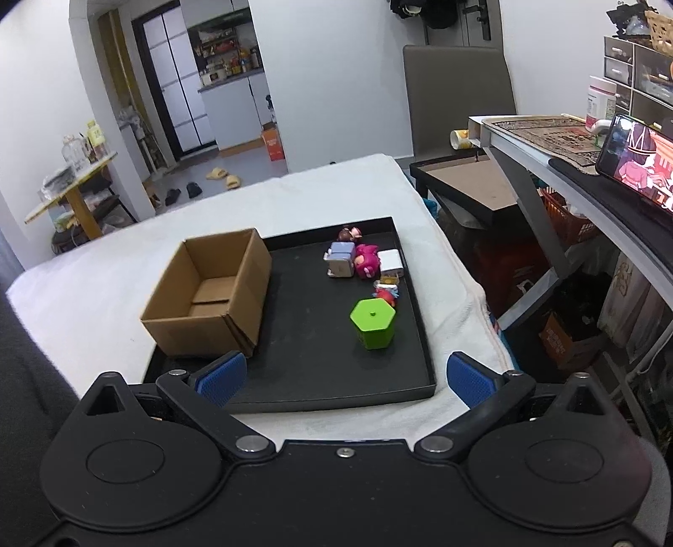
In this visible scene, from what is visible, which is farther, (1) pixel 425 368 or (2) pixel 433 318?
(2) pixel 433 318

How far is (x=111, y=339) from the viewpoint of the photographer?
1.643 ft

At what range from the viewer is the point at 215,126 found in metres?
2.567

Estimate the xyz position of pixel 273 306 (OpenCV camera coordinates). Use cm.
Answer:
(-11.5, 4.1, 49.7)

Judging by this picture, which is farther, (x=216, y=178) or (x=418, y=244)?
(x=216, y=178)

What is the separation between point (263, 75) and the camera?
7.551ft

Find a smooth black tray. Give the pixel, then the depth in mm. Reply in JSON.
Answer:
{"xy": [320, 358], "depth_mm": 409}

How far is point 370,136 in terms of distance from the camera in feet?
5.665

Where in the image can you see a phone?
(639, 166)

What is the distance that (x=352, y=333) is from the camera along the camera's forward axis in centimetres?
43.3

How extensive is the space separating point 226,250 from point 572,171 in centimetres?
51.3

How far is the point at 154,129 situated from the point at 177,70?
73.2cm

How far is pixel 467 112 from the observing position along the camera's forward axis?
2.811 feet

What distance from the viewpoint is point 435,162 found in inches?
32.18

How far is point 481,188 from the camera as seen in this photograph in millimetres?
704

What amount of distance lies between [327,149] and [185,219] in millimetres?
1172

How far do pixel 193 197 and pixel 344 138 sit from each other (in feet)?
4.055

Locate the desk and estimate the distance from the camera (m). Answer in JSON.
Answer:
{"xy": [576, 188], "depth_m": 0.225}

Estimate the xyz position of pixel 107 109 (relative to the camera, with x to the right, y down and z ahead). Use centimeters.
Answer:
(-158.9, -114.1, 140.7)

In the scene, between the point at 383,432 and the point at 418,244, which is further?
the point at 418,244
